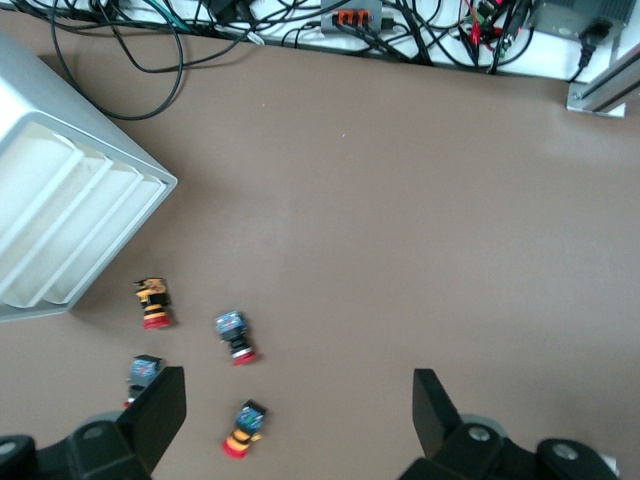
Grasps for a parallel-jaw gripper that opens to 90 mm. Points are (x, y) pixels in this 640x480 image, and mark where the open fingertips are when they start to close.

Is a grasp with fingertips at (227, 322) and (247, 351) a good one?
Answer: No

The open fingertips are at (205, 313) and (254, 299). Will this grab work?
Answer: No

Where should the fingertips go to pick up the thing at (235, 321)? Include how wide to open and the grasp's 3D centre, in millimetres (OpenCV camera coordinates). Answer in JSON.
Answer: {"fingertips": [[221, 342], [253, 331]], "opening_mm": 53, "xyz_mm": [-131, 142, 595]}

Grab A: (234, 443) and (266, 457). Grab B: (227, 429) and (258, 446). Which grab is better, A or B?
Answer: B

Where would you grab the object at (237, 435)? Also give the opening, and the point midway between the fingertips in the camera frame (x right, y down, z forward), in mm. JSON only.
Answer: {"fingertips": [[231, 401], [259, 453]], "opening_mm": 88, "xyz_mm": [-117, 277, 584]}

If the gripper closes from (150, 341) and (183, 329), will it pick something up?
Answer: No

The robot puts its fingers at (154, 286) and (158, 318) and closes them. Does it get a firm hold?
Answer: No

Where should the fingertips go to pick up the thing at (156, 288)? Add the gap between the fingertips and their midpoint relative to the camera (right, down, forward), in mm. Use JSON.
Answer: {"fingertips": [[153, 274], [159, 330]], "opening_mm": 89, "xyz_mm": [-262, 92, 607]}

